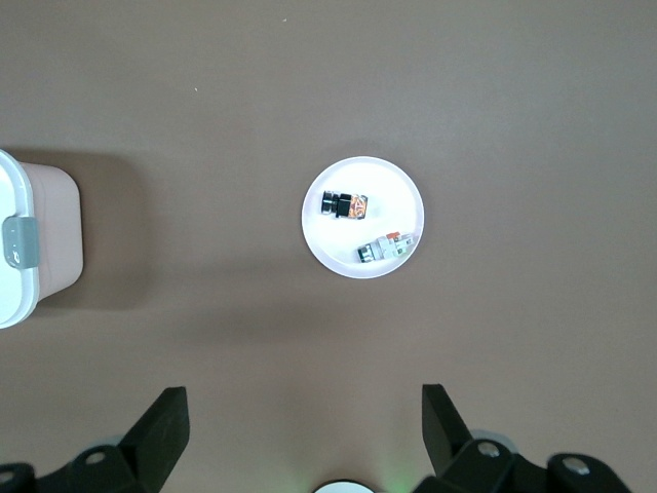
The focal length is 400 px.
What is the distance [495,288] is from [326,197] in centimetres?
30.0

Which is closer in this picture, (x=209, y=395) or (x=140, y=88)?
(x=140, y=88)

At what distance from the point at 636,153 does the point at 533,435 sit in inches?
18.65

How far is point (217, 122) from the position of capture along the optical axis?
609 mm

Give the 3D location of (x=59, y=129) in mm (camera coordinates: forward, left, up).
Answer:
(624, 431, 187)

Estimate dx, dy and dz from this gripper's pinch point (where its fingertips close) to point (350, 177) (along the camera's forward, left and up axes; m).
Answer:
(0.439, -0.041, 0.167)

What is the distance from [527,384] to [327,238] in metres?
0.40

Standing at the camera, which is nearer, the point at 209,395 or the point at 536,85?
the point at 536,85

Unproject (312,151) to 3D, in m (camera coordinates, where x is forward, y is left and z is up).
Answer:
(0.608, 0.028, 0.148)

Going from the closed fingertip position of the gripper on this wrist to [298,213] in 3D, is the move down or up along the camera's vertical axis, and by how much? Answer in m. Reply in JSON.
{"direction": "up", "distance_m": 0.114}

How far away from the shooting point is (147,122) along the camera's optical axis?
0.61 m

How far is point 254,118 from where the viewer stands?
0.60m

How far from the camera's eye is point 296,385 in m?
0.67

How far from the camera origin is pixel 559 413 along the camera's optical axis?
648 mm

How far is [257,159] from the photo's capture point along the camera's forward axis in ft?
2.02

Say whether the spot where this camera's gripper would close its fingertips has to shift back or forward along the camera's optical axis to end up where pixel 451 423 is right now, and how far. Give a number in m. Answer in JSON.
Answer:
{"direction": "back", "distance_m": 0.045}

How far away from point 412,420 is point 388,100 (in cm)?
51.8

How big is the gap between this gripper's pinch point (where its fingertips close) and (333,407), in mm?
547

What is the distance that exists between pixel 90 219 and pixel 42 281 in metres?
0.14

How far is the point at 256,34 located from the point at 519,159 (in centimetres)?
43.6

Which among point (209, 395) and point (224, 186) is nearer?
point (224, 186)

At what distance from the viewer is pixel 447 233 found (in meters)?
0.61

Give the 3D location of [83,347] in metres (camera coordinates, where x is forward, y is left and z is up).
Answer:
(0.678, 0.425, -0.171)

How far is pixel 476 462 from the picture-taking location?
9.9 cm

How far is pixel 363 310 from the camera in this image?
641mm
